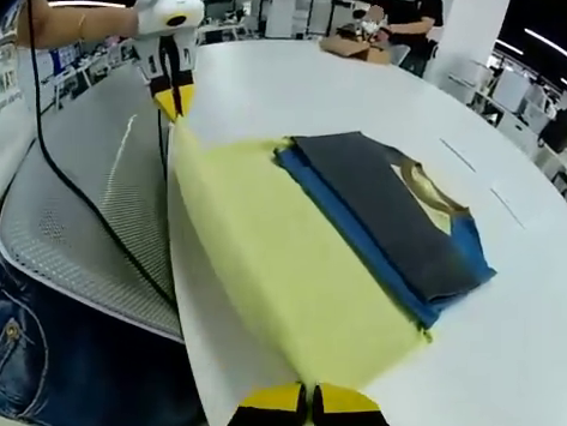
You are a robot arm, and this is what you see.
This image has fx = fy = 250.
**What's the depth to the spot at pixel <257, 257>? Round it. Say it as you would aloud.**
twenty-four centimetres

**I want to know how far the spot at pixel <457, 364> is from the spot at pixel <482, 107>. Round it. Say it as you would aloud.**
two hundred ninety-four centimetres

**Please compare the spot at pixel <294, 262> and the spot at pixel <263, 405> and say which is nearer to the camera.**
the spot at pixel <263, 405>

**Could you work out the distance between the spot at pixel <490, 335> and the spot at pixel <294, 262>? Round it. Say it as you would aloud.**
twenty-three centimetres

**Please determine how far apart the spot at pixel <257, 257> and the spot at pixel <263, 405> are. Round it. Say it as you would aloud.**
seventeen centimetres

